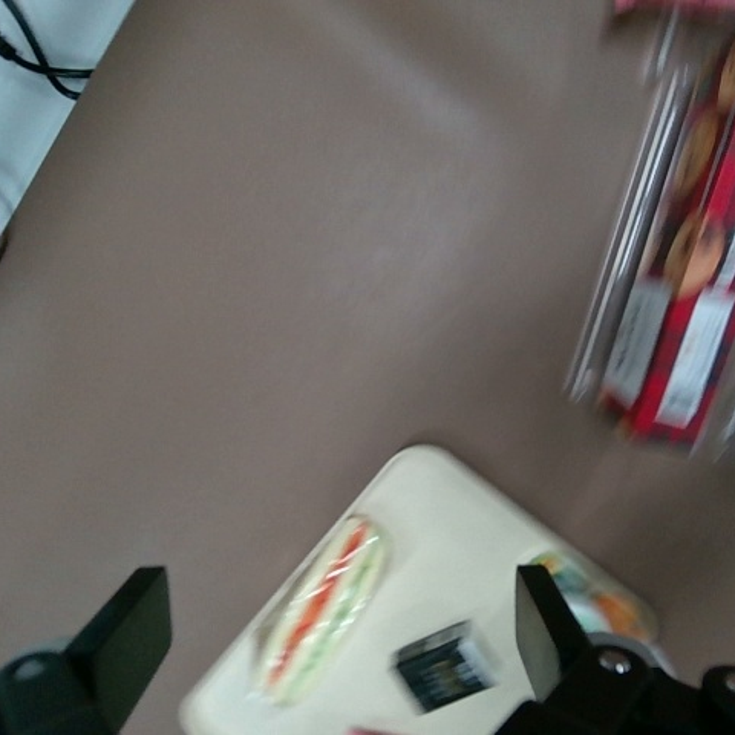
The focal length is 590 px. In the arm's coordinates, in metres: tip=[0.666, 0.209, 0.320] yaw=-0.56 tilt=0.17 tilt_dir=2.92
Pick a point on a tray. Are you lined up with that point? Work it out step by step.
Tray: at (424, 498)
Spot straight below the gripper: (440, 359)
Error right in the image ≈ -0.013 m
Error up in the image ≈ -0.119 m
Image right, in the arm's axes = (cos(yaw), sin(yaw)) = (cos(-0.56), sin(-0.56)) = (0.847, -0.531)
Image up, in the arm's axes = (-sin(yaw), cos(yaw)) = (0.531, 0.847)
Move = error right × image right + error up × image up = -0.013 × (0.847, -0.531) + (-0.119) × (0.531, 0.847) = (-0.074, -0.094) m
Target = tip + move = (0.666, 0.209) + (-0.074, -0.094) = (0.592, 0.115) m
Distance to move = √((-0.074)² + (-0.094)²) = 0.120 m
Lined up (within 0.02 m)? 0.120 ≥ 0.02, so no
